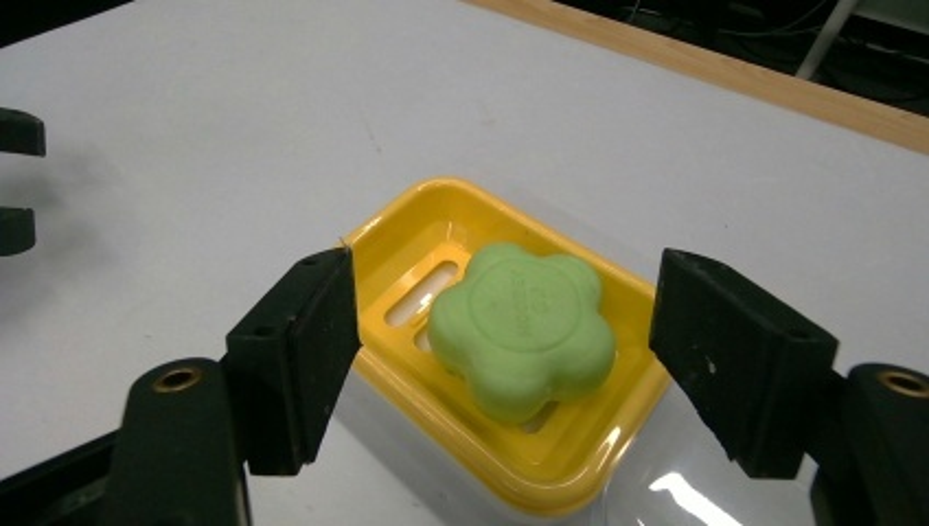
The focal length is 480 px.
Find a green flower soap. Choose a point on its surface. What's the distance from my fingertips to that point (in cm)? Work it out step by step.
Where the fingertips would meet: pixel (501, 290), depth ≈ 11.2 cm
Green flower soap: pixel (522, 327), depth ≈ 15.6 cm
Forward = object depth - fingertip depth = 15.6 - 11.2 = 4.4 cm
Right of the fingertips ≈ 1.0 cm
Down from the fingertips ≈ 1.5 cm
Distance = √(forward² + right² + down²) = √(4.4² + 1.0² + 1.5²) = 4.8 cm
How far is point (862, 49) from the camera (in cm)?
136.2
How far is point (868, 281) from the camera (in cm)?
21.5
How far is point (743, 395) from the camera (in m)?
0.074
